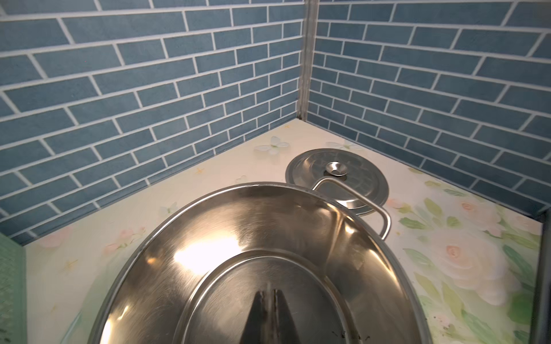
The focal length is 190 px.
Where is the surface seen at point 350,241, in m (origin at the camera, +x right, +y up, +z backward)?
(0.094, -0.063, -0.223)

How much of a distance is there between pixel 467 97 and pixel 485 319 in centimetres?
43.6

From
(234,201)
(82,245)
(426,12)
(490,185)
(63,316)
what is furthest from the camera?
(490,185)

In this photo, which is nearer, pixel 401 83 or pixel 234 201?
pixel 234 201

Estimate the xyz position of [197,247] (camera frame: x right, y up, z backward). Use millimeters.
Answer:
(-94, -78, -254)

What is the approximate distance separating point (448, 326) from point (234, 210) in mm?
360

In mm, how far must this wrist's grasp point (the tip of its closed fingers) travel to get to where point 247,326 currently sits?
27

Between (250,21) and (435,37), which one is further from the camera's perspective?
(250,21)

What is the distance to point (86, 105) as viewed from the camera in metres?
0.386

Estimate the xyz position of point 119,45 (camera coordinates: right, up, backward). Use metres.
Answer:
(-0.293, 0.256, -0.378)

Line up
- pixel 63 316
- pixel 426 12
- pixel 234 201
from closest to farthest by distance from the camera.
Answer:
pixel 234 201, pixel 63 316, pixel 426 12

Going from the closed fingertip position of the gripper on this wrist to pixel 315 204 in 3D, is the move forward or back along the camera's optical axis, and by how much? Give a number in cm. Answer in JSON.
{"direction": "forward", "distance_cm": 15.1}

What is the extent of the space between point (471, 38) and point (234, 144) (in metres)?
0.634

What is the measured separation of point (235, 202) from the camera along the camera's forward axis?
10.19 inches

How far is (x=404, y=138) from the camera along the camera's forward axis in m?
0.586

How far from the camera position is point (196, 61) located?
48.1 cm

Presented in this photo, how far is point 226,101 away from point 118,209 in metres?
0.392

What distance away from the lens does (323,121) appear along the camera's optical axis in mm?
768

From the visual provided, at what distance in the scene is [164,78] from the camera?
45.2cm

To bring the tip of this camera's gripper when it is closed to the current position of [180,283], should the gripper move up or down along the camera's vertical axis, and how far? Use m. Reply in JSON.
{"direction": "down", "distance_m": 0.067}

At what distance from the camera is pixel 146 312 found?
200 millimetres

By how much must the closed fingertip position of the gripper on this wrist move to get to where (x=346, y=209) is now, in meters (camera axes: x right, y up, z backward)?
(0.090, 0.022, -0.129)

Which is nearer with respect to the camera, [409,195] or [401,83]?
[409,195]

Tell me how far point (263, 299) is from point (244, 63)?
0.569 m

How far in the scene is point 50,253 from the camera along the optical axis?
1.267ft

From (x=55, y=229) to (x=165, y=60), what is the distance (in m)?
0.438

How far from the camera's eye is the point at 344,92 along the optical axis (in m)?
0.652
